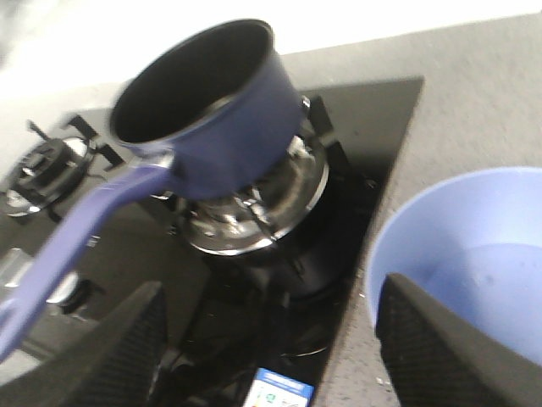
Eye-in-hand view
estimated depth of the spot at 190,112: 439 millimeters
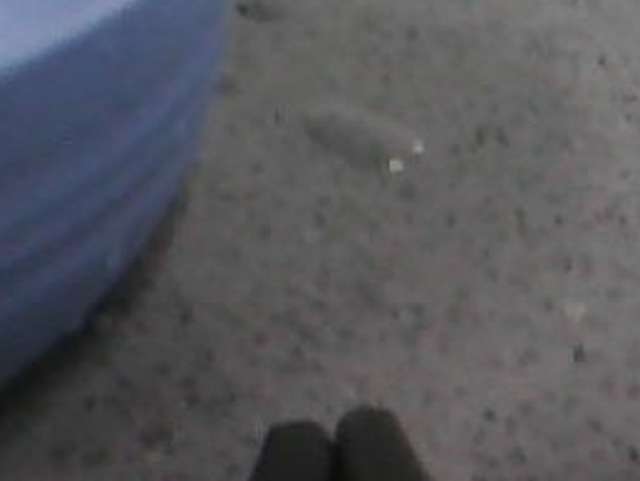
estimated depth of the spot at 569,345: 187 millimeters
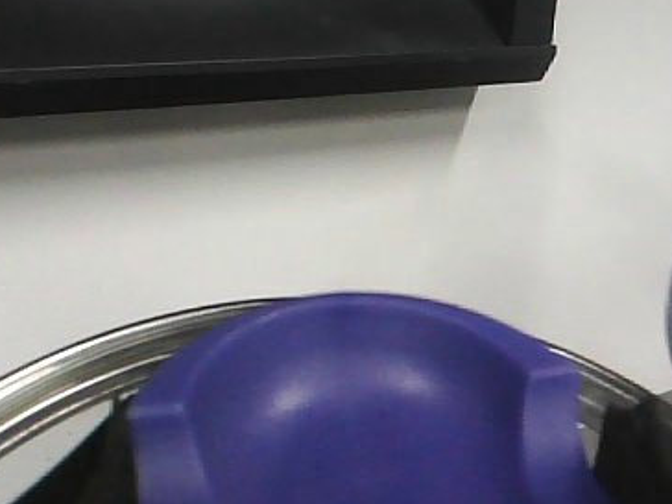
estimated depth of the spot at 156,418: 102 millimeters
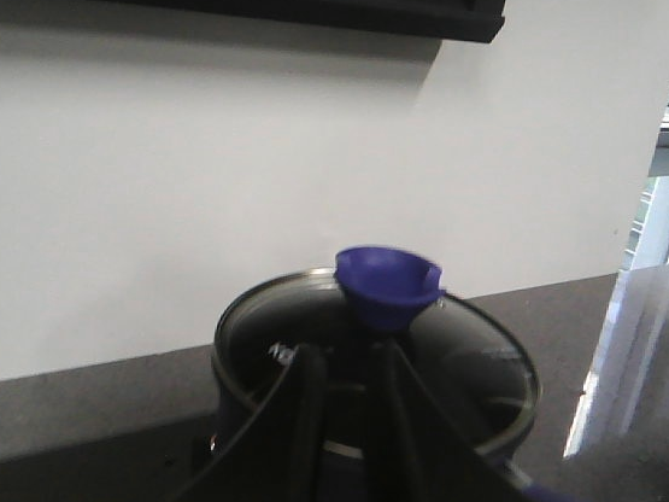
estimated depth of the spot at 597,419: 535 millimeters
